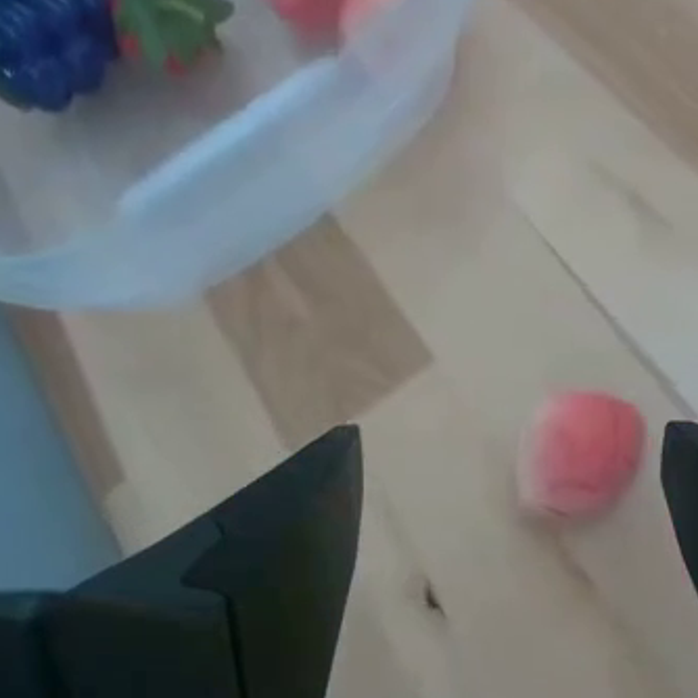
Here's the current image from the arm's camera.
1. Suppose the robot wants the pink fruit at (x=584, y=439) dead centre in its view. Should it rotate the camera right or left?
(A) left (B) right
B
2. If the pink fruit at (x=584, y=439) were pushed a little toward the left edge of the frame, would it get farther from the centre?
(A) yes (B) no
B
